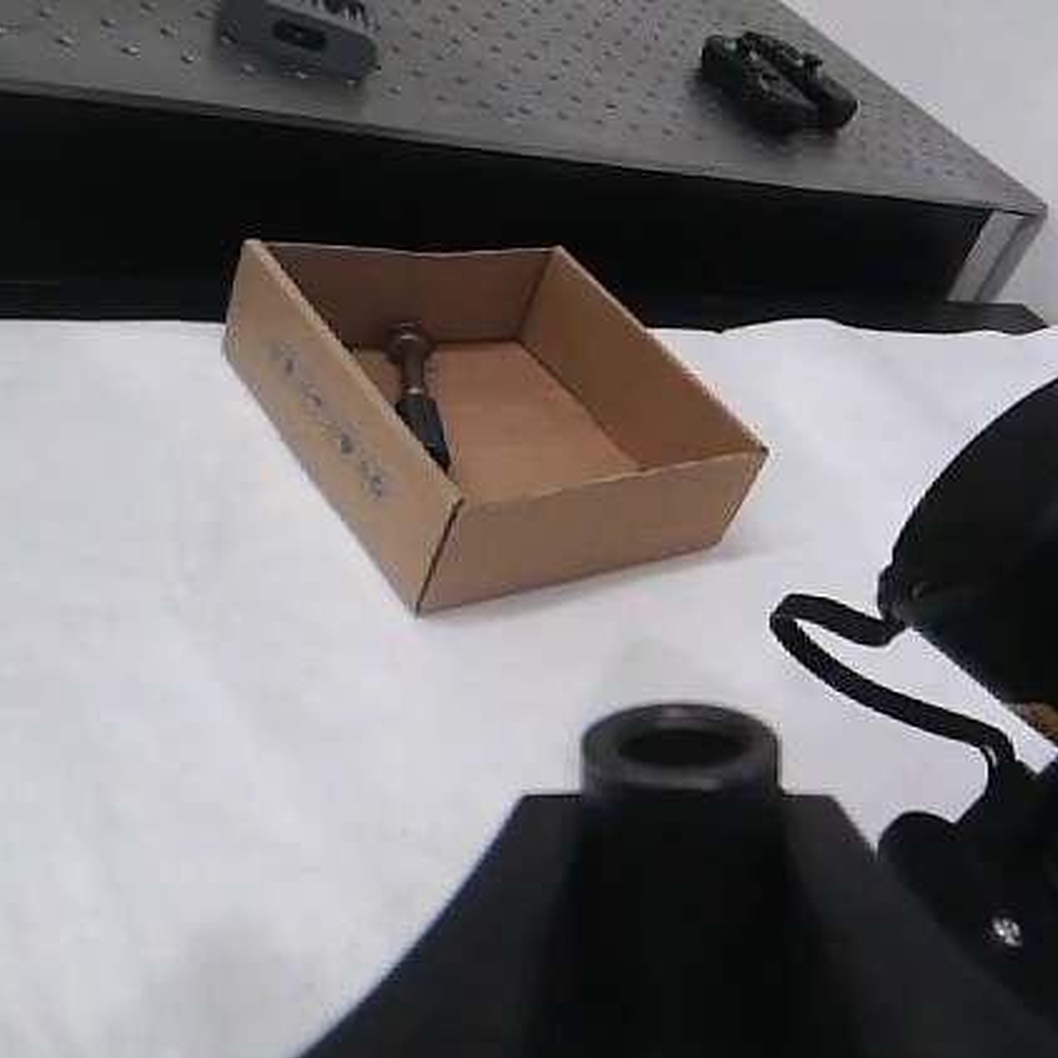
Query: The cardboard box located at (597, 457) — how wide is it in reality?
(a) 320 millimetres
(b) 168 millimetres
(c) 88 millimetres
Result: b
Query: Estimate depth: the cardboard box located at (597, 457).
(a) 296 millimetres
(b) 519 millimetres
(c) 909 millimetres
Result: b
